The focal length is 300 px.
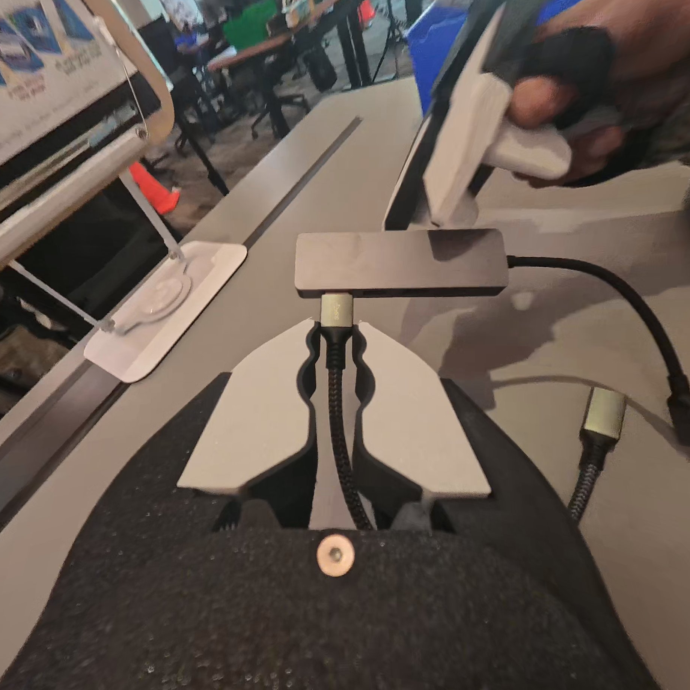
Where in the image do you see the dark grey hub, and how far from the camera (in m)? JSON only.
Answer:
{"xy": [399, 260], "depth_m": 0.146}

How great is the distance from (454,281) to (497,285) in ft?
0.065

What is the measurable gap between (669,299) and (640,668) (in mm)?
246

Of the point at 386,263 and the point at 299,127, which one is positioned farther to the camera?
the point at 299,127

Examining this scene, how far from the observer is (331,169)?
1.558 ft

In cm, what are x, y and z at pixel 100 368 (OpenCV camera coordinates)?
(-30.8, 2.9, 37.4)

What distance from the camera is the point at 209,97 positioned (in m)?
3.935

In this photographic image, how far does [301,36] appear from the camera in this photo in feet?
6.019

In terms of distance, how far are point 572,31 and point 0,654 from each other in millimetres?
493

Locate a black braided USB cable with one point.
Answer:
(339, 396)

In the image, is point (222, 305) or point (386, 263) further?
point (222, 305)

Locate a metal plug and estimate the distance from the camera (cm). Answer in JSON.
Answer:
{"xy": [602, 412], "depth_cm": 17.2}

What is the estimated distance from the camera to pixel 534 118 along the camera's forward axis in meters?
0.132

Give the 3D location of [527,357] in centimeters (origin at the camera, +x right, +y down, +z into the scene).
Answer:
(12.5, 0.8, 21.1)

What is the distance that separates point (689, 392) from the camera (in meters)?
0.161

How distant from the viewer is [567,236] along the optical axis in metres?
0.258

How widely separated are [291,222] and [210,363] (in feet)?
0.750

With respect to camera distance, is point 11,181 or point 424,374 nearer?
point 424,374

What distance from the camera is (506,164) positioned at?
0.135 m

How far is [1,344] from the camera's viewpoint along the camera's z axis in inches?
92.92
